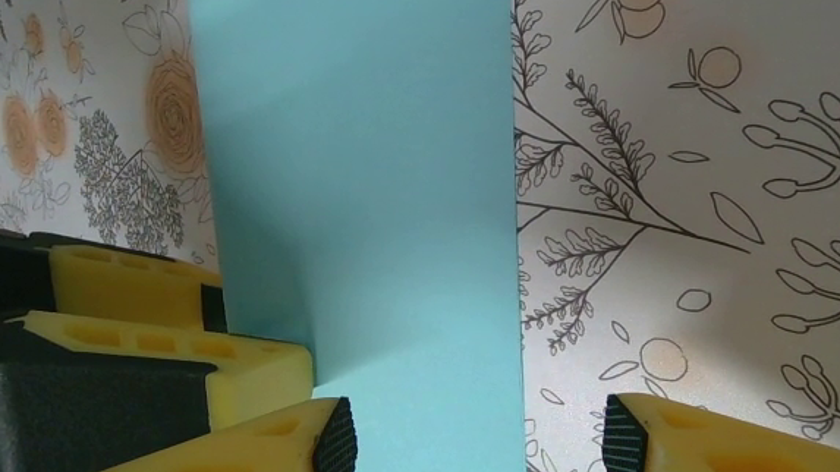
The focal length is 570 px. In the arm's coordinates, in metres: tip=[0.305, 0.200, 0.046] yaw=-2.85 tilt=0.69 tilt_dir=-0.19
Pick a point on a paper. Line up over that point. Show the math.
Paper: at (367, 175)
Going straight down, the gripper lands at: (574, 352)
Offset right in the picture ≈ -0.053 m
Offset up in the picture ≈ 0.036 m
Picture right, in the arm's axes = (cos(yaw), sin(yaw)) = (cos(-2.85), sin(-2.85)) = (-0.958, -0.287)
Picture up, in the arm's axes = (-sin(yaw), cos(yaw)) = (0.287, -0.958)
Move = offset right × picture right + offset up × picture up = -0.053 × (-0.958, -0.287) + 0.036 × (0.287, -0.958) = (0.061, -0.019) m
Target = tip + move = (0.305, 0.200) + (0.061, -0.019) = (0.366, 0.181) m
Length of the move = √(0.061² + (-0.019)²) = 0.064 m
Lined up already (within 0.02 m)? 0.064 ≥ 0.02, so no
